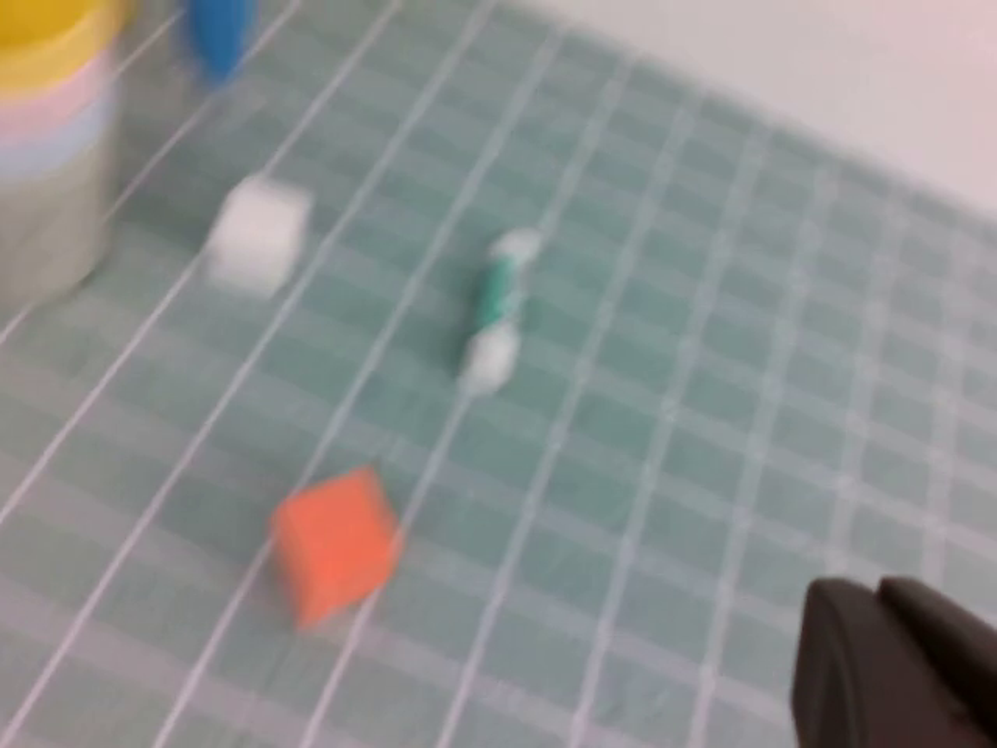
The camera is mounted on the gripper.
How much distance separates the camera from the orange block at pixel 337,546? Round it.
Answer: 36 centimetres.
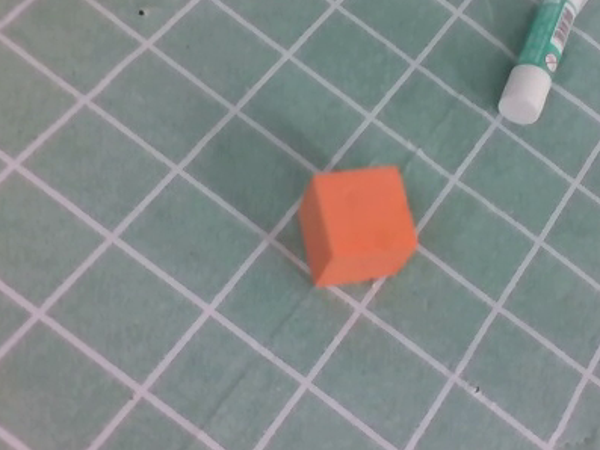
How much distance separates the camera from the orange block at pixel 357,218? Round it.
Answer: 36 centimetres.
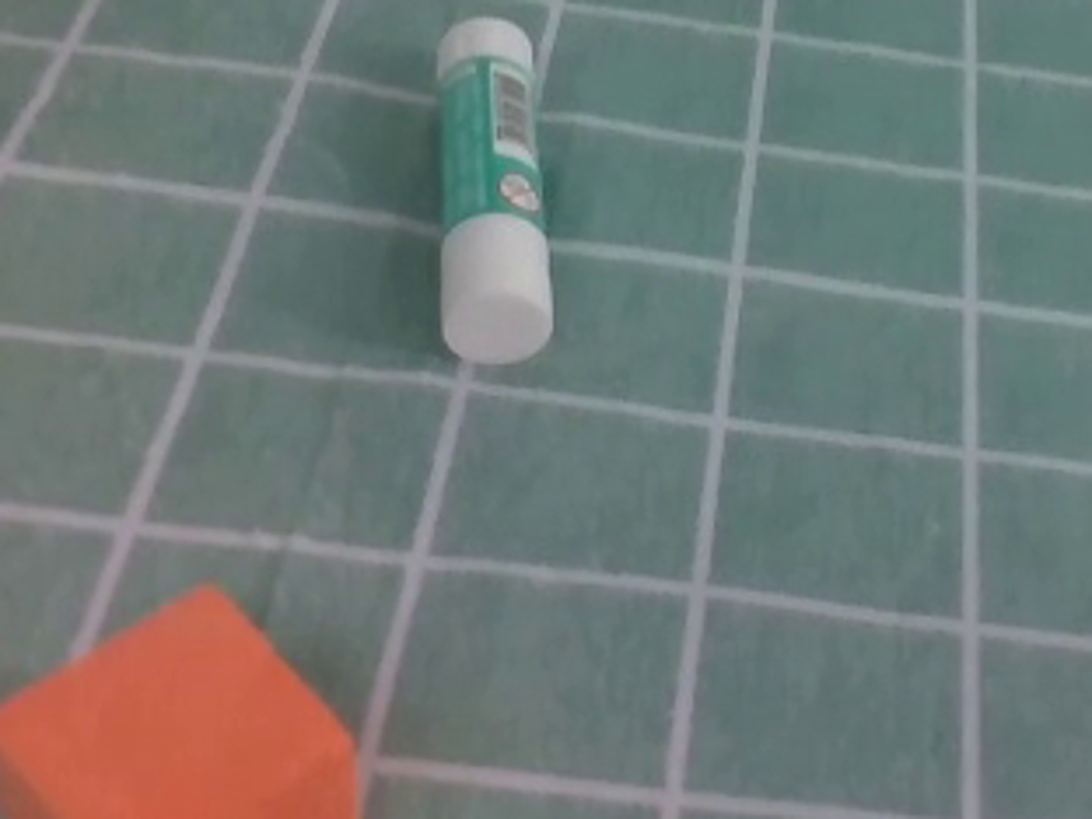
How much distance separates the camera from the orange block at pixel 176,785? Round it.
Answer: 29 centimetres.
